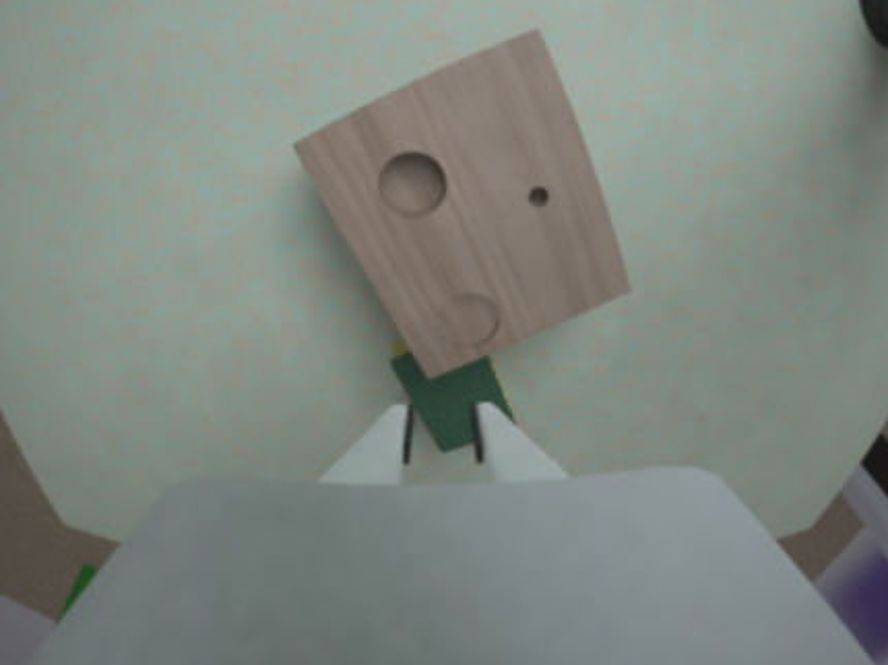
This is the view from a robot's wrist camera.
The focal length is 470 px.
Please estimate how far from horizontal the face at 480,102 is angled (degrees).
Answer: about 0°
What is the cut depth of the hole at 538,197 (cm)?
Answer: about 1.2 cm
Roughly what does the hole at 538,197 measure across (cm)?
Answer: about 1.0 cm
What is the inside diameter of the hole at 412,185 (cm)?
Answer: about 3.1 cm
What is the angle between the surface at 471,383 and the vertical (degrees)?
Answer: about 90°
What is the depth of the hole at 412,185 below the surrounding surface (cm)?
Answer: about 1.4 cm
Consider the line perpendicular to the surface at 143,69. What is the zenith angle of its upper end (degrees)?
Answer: about 0°
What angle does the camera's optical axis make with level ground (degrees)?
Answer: about 59°
